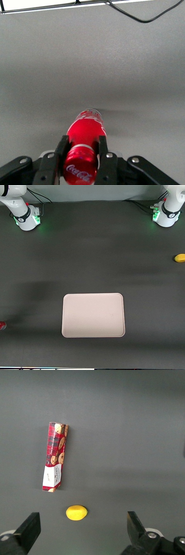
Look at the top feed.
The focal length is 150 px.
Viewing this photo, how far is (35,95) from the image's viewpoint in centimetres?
29.0

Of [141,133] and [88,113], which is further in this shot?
[141,133]

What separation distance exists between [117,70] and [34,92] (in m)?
0.168

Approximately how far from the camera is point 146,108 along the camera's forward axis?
0.292m

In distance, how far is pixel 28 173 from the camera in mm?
83

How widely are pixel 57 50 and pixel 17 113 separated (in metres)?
0.147

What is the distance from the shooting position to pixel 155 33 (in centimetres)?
29.1

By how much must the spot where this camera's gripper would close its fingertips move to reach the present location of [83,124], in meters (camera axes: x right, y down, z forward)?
(0.001, -0.018, 0.011)

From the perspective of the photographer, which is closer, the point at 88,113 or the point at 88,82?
the point at 88,113

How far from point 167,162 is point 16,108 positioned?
0.317 metres

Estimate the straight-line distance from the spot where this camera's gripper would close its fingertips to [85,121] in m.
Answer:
0.027

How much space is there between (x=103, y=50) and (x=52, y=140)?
0.204 m

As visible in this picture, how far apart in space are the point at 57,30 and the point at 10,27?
92 mm

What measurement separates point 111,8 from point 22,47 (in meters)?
0.190

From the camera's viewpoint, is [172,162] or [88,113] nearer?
[88,113]

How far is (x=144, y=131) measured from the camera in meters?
0.293

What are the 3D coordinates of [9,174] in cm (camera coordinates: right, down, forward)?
(-5.2, 5.1, 9.1)

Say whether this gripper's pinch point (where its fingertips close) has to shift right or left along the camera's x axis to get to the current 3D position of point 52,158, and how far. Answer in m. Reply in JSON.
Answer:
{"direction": "left", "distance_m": 0.018}

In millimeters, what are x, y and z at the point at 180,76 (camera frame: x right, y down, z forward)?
(173, -32, 292)

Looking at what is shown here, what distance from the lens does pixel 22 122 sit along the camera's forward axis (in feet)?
0.953

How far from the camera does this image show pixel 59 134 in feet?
0.956

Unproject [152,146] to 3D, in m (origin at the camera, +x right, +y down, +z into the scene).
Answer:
(0.119, 0.108, 0.293)

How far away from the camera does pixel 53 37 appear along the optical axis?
0.289 m

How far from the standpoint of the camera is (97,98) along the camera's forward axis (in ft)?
0.956

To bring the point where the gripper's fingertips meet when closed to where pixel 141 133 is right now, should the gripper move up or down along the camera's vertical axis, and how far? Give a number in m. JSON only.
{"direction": "down", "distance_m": 0.028}
